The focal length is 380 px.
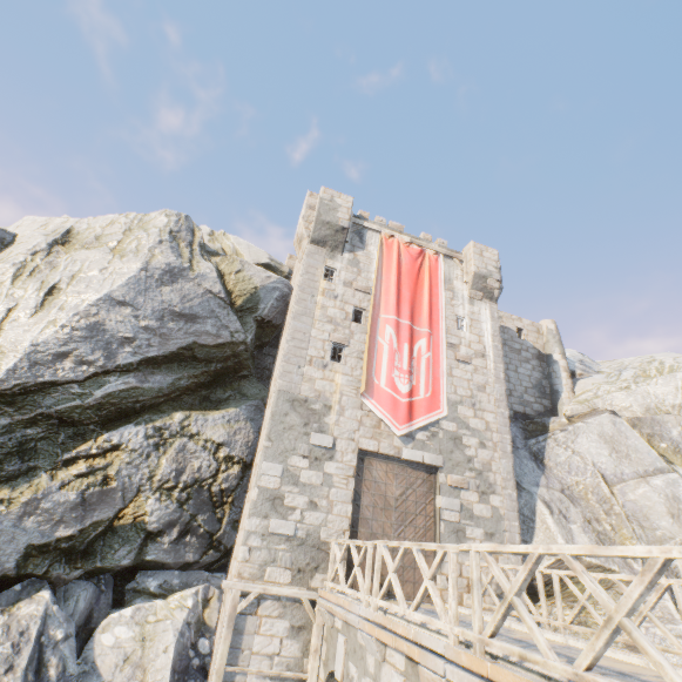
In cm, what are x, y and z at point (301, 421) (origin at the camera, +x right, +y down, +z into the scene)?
(-128, 259, 1194)

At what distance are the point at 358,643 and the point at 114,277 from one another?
12.0 metres

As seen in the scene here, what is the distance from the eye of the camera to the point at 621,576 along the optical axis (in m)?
7.09

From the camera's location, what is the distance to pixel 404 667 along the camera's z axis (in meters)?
5.97

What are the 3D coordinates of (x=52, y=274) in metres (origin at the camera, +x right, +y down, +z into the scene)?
(-9.40, -2.17, 12.06)

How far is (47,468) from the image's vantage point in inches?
365

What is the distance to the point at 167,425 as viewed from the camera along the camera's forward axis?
11.4 meters

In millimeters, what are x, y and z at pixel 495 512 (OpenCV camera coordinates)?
(5241, 5819, 12764)

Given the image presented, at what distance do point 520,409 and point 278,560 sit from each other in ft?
46.7

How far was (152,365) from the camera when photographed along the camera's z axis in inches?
466

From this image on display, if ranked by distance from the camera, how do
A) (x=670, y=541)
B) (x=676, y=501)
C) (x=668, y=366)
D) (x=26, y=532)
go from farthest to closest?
(x=668, y=366) > (x=676, y=501) > (x=670, y=541) > (x=26, y=532)

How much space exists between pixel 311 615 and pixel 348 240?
13086mm

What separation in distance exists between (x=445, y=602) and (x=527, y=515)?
505cm

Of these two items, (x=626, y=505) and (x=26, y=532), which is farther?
(x=626, y=505)

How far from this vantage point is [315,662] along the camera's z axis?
30.0 feet

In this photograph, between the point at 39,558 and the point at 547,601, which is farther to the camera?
the point at 547,601

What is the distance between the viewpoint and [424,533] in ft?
38.9

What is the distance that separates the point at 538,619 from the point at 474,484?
4.74 m

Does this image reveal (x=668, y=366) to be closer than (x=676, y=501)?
No

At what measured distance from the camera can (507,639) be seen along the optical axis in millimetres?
6534

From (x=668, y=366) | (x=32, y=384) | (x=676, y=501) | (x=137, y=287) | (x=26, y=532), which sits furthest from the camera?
(x=668, y=366)

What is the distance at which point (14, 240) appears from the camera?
51.8 feet

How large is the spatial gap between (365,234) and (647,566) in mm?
15195
